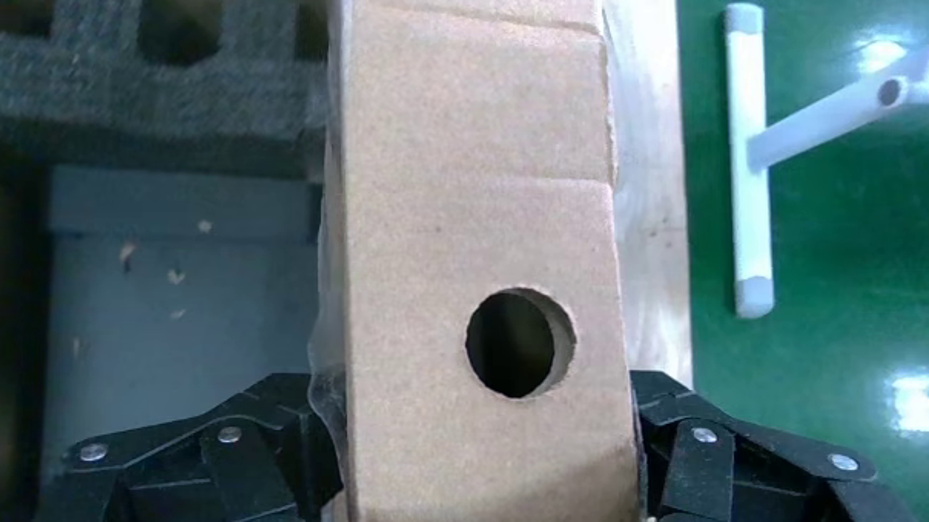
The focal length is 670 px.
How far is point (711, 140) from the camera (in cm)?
117.8
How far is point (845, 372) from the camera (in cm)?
122.8
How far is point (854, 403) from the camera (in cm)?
123.1
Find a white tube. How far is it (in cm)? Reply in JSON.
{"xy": [743, 16], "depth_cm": 116.3}
